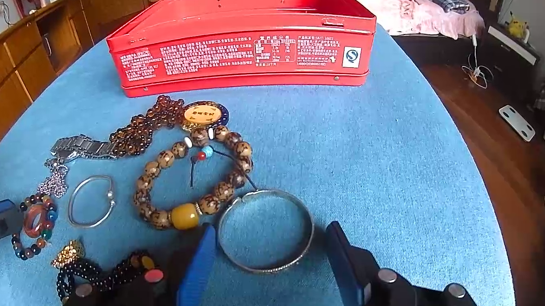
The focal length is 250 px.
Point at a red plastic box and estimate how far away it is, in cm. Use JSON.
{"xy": [250, 33], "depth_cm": 17.7}
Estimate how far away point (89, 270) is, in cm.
10.6
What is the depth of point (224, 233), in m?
0.127
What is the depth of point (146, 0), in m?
2.687
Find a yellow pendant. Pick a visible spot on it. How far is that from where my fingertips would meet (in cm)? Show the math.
Where the fingertips would meet: at (272, 236), depth ≈ 12.9 cm
Yellow pendant: at (185, 217), depth ≈ 12.3 cm
Ahead = object depth - fingertip depth = 12.3 - 12.9 = -0.6 cm
Right of the fingertips ≈ -4.6 cm
Down from the fingertips ≈ -1.1 cm
Total distance = √(ahead² + right² + down²) = √((-0.6)² + (-4.6)² + (-1.1)²) = 4.8 cm
